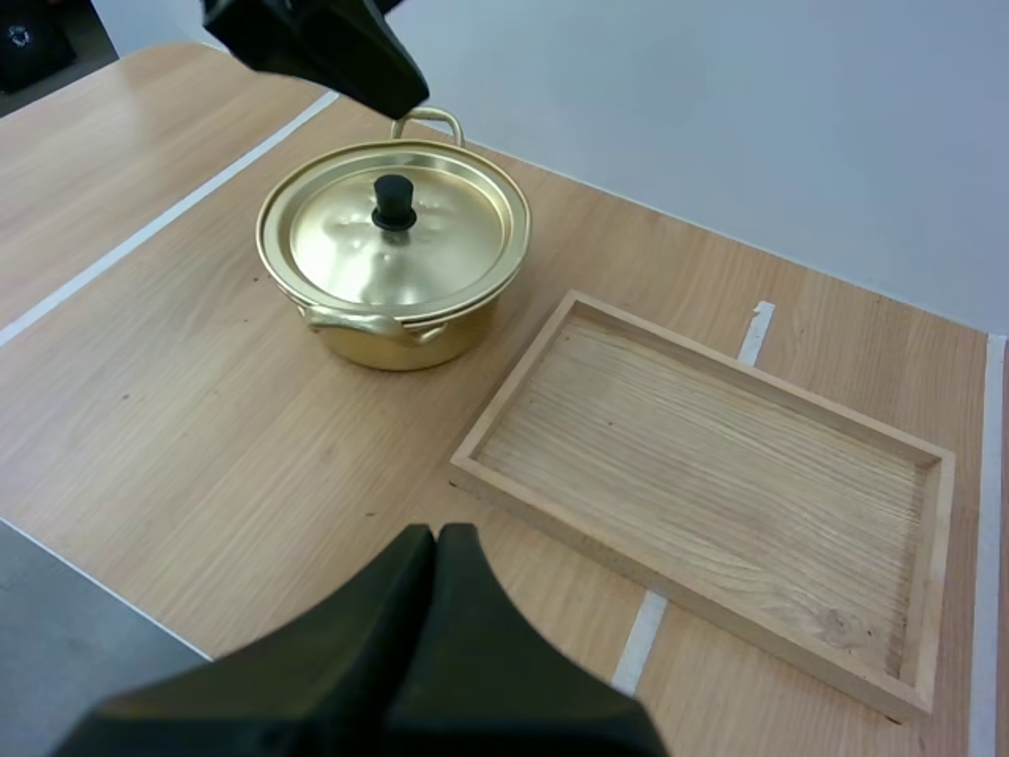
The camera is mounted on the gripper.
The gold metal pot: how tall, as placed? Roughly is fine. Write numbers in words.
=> ninety-nine millimetres
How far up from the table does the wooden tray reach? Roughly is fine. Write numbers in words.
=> twenty-five millimetres
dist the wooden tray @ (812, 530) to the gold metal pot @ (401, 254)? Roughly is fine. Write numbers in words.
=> two hundred eighty-seven millimetres
